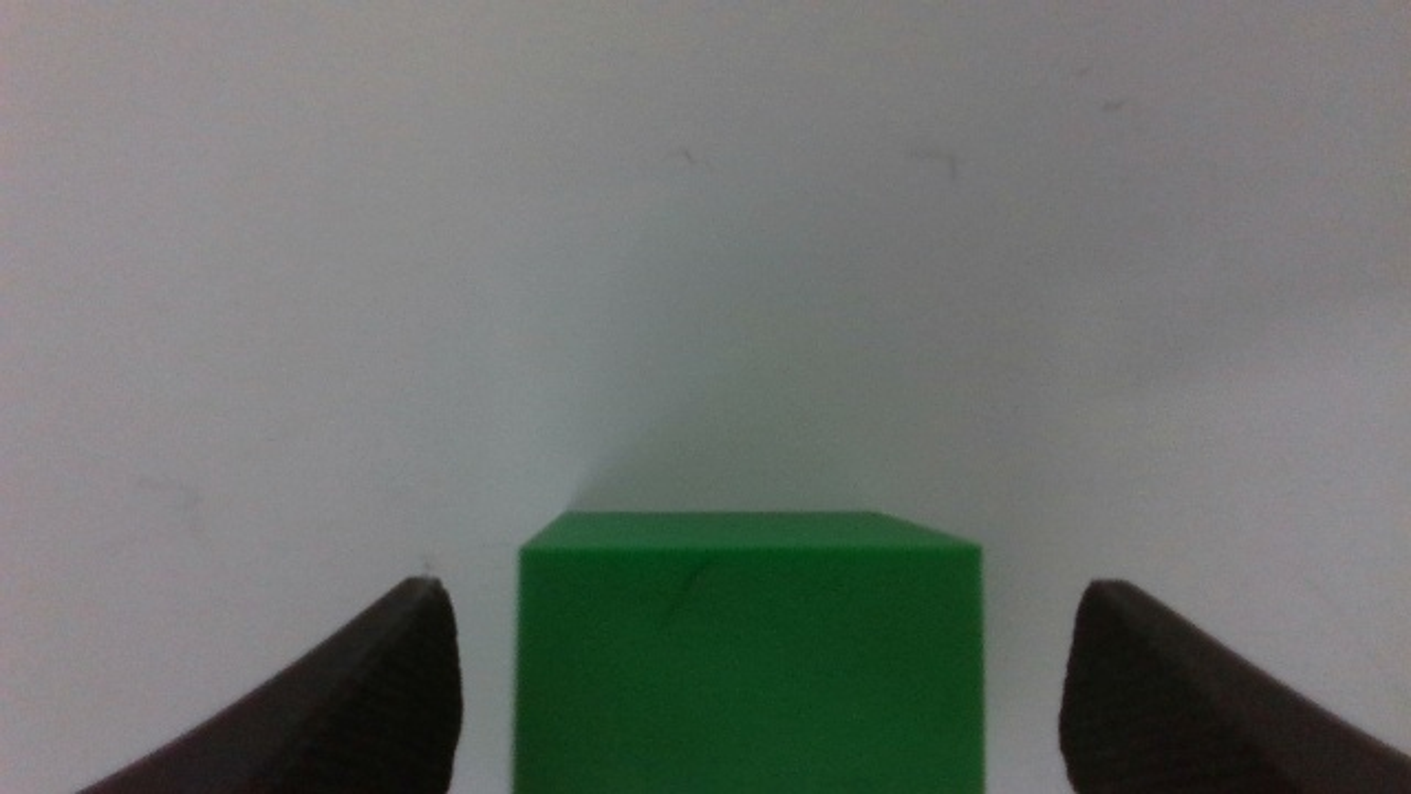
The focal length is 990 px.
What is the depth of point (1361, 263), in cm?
16.6
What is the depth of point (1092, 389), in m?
0.160
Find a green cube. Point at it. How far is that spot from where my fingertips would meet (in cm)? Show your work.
Where the fingertips would meet: pixel (752, 671), depth ~ 11.9 cm
Green cube: pixel (750, 649), depth ~ 11.0 cm
Forward = object depth - fingertip depth = 11.0 - 11.9 = -0.9 cm
Right of the fingertips ~ -0.1 cm
Down from the fingertips ~ -0.5 cm
Distance = sqrt(forward**2 + right**2 + down**2) = sqrt((-0.9)**2 + (-0.1)**2 + (-0.5)**2) = 1.0 cm
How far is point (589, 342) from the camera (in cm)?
15.3
